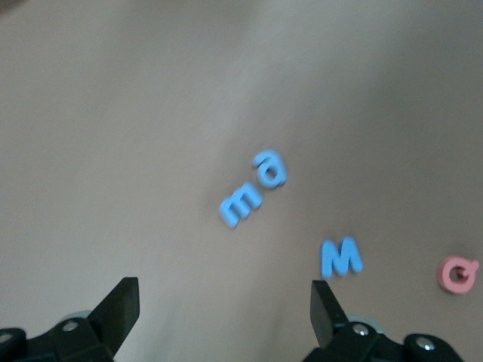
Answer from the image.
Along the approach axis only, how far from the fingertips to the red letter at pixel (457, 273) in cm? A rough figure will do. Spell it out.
Eleven centimetres
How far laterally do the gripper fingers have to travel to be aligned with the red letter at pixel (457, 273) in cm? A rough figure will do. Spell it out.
Right by twenty-two centimetres
